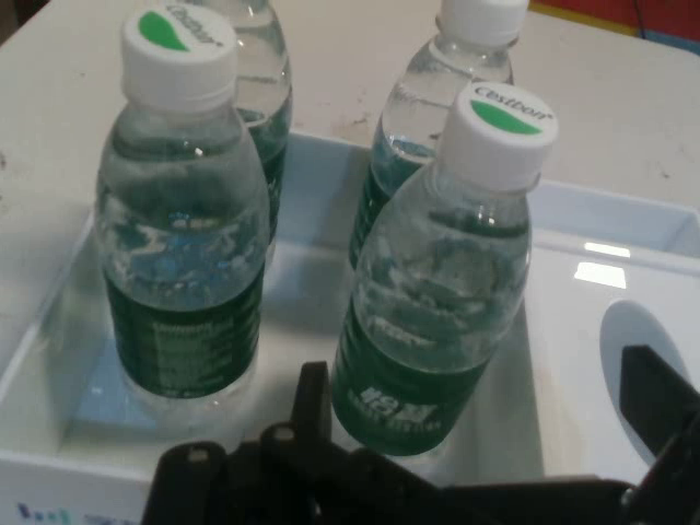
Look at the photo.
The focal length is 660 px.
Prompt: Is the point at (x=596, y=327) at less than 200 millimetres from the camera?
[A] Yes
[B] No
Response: B

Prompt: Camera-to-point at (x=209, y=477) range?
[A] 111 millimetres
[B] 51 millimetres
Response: A

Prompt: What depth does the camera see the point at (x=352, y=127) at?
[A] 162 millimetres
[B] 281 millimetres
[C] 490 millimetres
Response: C

